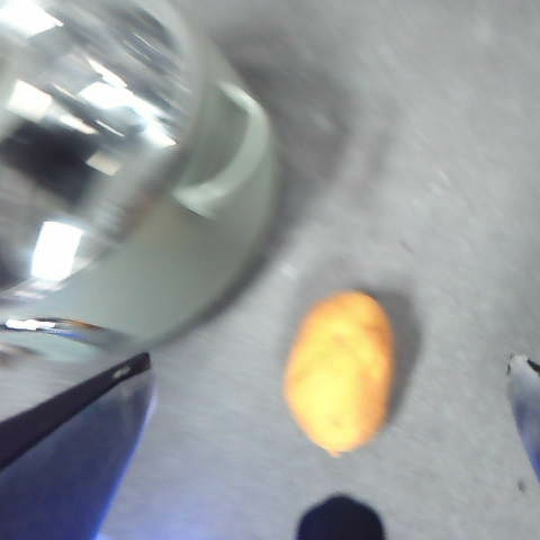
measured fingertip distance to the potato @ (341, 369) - 16 cm
